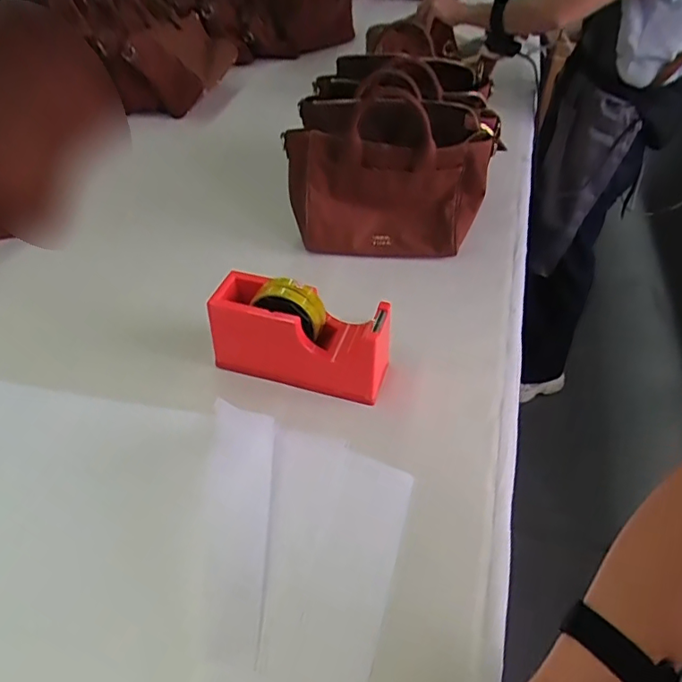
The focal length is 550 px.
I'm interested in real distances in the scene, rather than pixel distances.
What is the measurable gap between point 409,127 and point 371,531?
61.2 centimetres

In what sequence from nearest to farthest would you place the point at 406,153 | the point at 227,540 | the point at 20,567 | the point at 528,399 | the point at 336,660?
the point at 336,660
the point at 227,540
the point at 20,567
the point at 406,153
the point at 528,399

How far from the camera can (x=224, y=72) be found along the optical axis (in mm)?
1579

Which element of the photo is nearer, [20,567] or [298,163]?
[20,567]

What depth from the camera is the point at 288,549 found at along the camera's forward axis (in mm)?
525

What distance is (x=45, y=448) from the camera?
0.63m

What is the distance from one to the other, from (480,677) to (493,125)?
767mm

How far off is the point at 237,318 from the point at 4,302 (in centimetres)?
63.1

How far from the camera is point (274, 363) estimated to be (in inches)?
25.65

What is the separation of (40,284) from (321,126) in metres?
0.57

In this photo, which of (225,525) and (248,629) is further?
(225,525)

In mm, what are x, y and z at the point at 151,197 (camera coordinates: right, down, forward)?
(-362, -275, 1058)

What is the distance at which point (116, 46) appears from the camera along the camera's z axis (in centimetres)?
126.2

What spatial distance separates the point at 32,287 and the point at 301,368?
25.04 inches

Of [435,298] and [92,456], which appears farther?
[435,298]

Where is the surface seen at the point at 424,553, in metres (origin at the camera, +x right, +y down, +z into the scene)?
(0.083, 0.210, 0.547)

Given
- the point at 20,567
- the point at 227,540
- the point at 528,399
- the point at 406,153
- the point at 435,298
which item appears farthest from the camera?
the point at 528,399

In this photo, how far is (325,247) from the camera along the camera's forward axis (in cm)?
87.4

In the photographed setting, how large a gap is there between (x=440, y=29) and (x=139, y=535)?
1374mm

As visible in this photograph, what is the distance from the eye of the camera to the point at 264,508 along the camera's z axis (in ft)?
1.76

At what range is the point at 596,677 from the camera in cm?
34.1

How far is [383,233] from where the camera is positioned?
861mm

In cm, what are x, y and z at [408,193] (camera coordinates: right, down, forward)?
(9.8, -21.3, 79.9)
